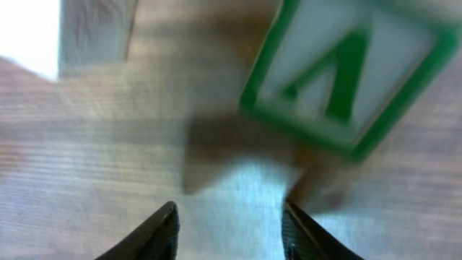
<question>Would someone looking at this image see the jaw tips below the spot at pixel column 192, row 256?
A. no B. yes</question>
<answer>A</answer>
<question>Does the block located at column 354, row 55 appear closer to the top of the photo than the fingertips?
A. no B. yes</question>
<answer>B</answer>
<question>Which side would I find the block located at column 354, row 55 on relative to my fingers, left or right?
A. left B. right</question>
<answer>B</answer>
